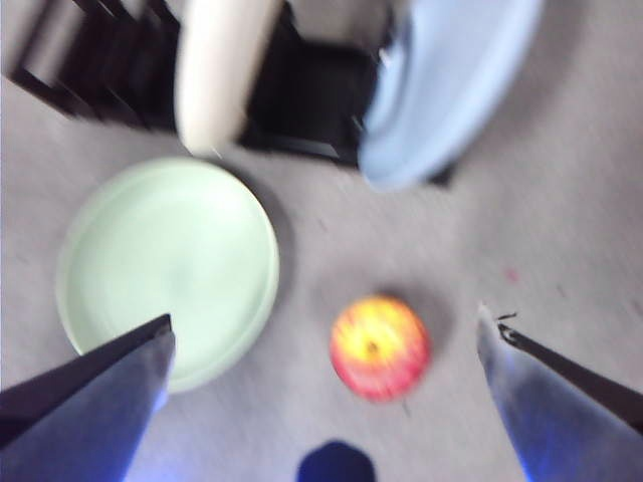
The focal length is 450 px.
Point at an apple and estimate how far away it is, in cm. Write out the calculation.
Pixel: (380, 341)
Endpoints: (344, 312), (415, 383)
Span in pixels = sqrt((415 - 344)**2 + (383 - 312)**2) = 100 px
Real span ~ 6.7 cm
Distance = focal length * real span / span in pixels = 450 * 6.7 / 100 = 30.1 cm
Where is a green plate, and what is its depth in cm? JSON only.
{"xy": [175, 240], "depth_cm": 41.8}
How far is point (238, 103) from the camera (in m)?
0.32
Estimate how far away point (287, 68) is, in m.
0.42
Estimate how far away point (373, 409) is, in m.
0.35
